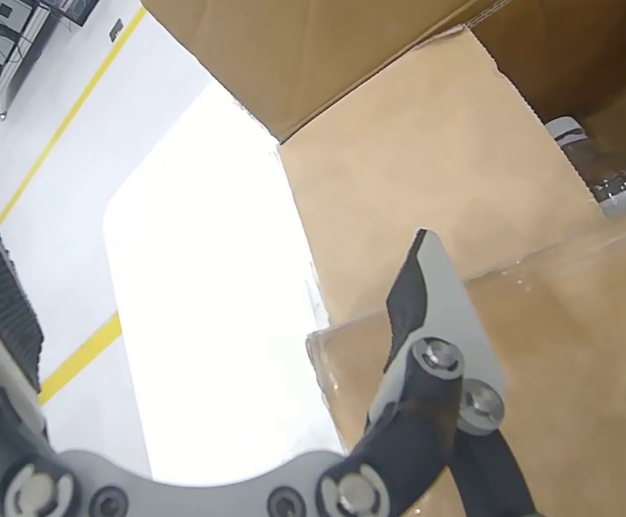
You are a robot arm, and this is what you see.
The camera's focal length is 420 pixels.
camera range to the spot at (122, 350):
150.8 cm.
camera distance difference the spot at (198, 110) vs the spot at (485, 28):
33.7 cm.
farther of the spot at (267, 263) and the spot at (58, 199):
The spot at (58, 199).
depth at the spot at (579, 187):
18.3 cm.
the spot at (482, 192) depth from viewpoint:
20.2 cm.
